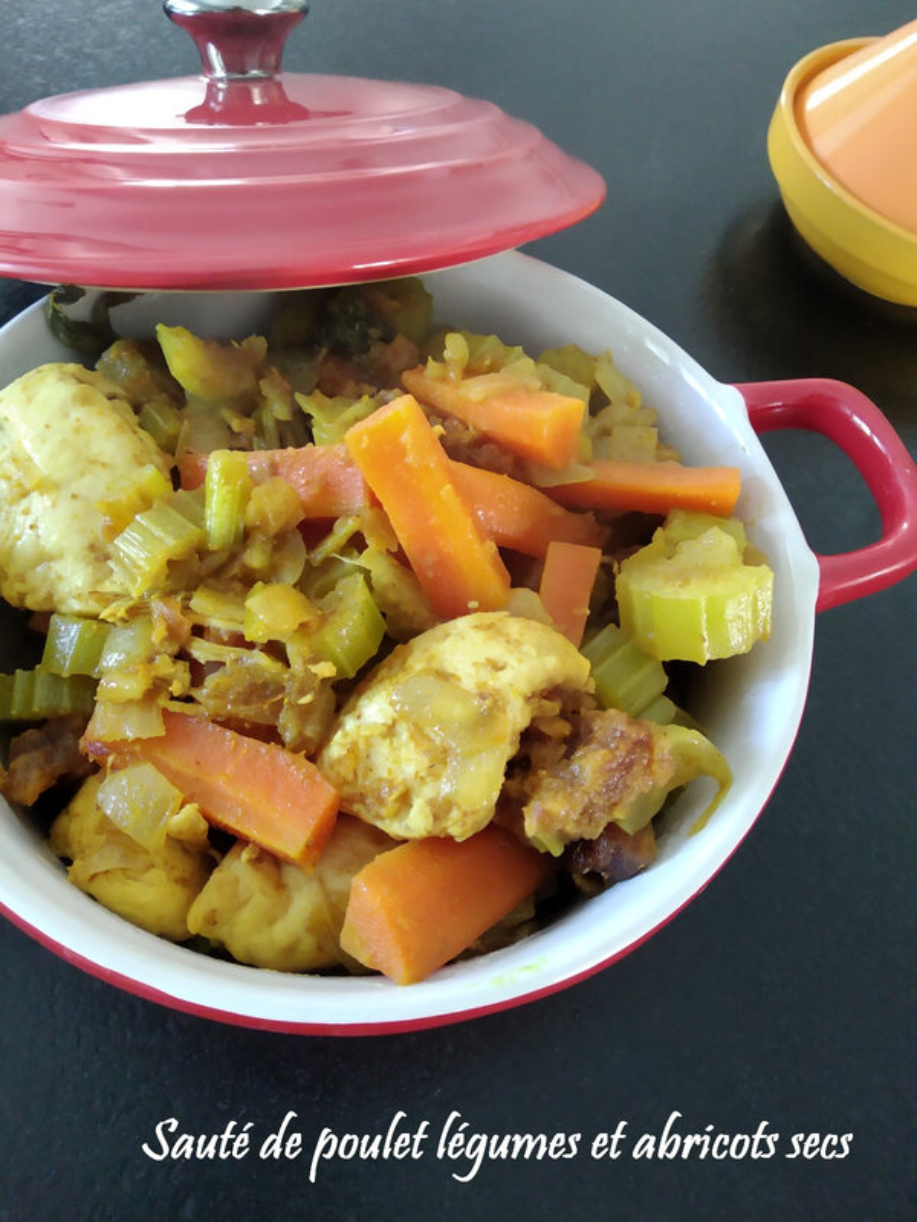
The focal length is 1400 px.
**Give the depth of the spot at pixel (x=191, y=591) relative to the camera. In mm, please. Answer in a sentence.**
Relative to the camera, the spot at pixel (x=191, y=591) sits at a depth of 272 millimetres.

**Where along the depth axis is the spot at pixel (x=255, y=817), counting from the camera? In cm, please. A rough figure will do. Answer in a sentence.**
The spot at pixel (x=255, y=817) is at a depth of 25 centimetres.

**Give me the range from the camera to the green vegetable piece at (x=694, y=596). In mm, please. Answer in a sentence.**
The distance between the lens and the green vegetable piece at (x=694, y=596) is 268 millimetres.

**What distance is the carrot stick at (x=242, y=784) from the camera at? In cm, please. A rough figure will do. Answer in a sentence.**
Measured from the camera, the carrot stick at (x=242, y=784) is 26 centimetres away.

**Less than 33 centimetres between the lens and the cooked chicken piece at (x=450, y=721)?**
Yes

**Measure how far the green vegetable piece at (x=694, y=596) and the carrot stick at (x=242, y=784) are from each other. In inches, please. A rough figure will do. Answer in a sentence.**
Taking depth into account, the green vegetable piece at (x=694, y=596) and the carrot stick at (x=242, y=784) are 4 inches apart.

